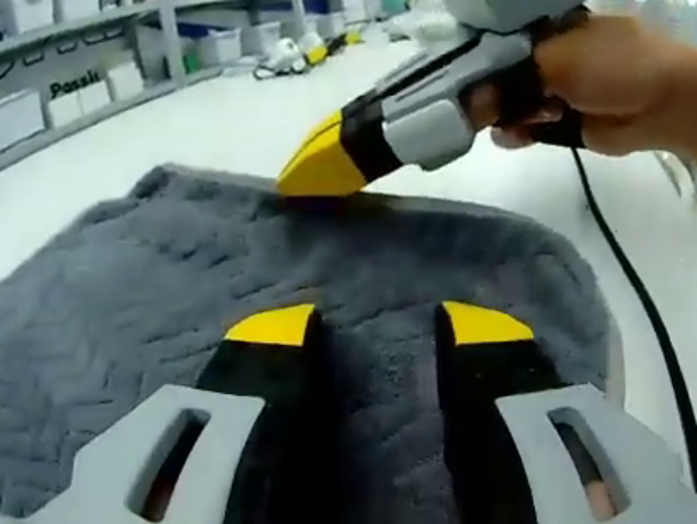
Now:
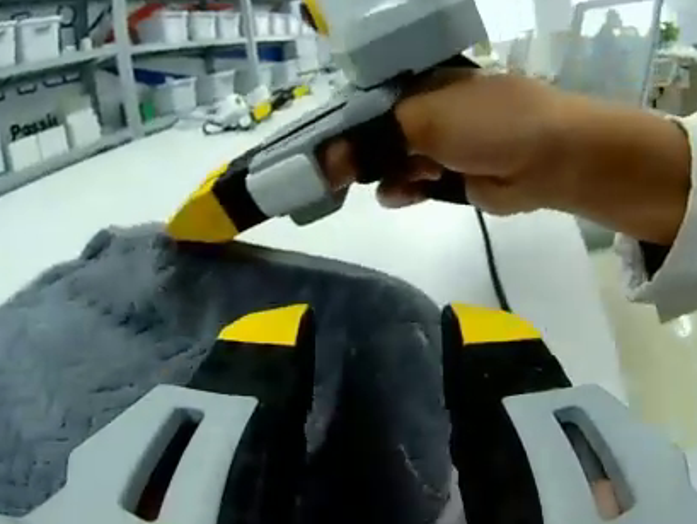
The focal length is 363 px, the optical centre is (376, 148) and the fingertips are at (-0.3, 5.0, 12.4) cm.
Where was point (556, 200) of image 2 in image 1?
[667, 141]
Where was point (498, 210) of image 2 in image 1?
[614, 151]
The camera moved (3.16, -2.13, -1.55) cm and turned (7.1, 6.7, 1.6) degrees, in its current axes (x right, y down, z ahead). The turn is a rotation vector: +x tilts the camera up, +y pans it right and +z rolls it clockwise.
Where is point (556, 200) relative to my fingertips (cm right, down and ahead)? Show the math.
Match in image 1: (667, 141)
Lens distortion: too large to triangulate
Depth by eye ≈ 13.9 cm
Right of the camera ≈ 7.6 cm
Down from the camera ≈ 2.2 cm
Offset = (right, down, depth) − fingertips = (7.6, 2.2, 13.9) − (-0.3, 5.0, 12.4) = (7.9, -2.8, 1.5) cm
Would the fingertips close on that exact spot? no
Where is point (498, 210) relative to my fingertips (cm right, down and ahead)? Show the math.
Match in image 1: (614, 151)
Lens distortion: too large to triangulate
Depth by eye ≈ 15.6 cm
Right of the camera ≈ 5.5 cm
Down from the camera ≈ 2.8 cm
Offset = (right, down, depth) − fingertips = (5.5, 2.8, 15.6) − (-0.3, 5.0, 12.4) = (5.8, -2.2, 3.2) cm
Would the fingertips close on that exact spot? no
